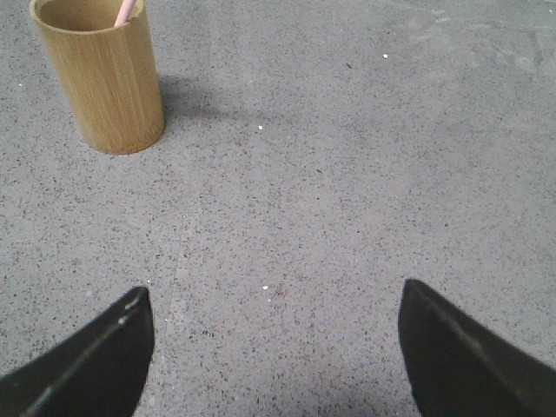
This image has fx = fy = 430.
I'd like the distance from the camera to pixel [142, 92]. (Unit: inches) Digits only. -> 14.4
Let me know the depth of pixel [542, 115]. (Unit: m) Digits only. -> 0.499
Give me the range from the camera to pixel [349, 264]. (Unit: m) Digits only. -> 0.360
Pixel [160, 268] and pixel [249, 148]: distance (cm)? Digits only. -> 15.1
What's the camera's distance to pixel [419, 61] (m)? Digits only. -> 0.543
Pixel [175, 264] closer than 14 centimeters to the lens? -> No
